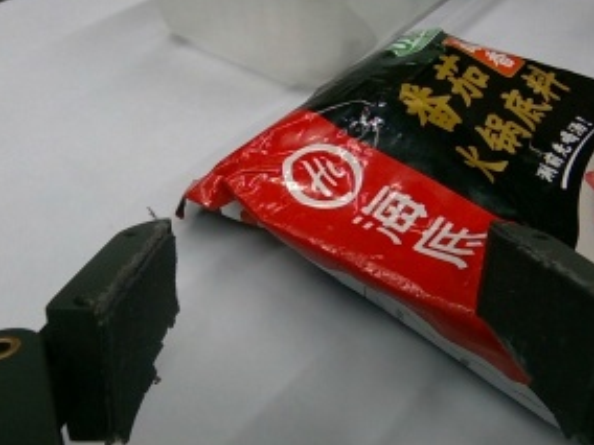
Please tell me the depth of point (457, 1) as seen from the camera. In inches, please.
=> Approx. 11.8 inches.
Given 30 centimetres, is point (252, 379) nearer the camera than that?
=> Yes.
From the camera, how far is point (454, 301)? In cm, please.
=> Approx. 12.0 centimetres.
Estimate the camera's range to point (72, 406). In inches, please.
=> Approx. 2.6 inches.
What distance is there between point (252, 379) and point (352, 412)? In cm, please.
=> Approx. 3.2 centimetres.
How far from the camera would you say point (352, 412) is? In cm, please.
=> Approx. 13.1 centimetres.
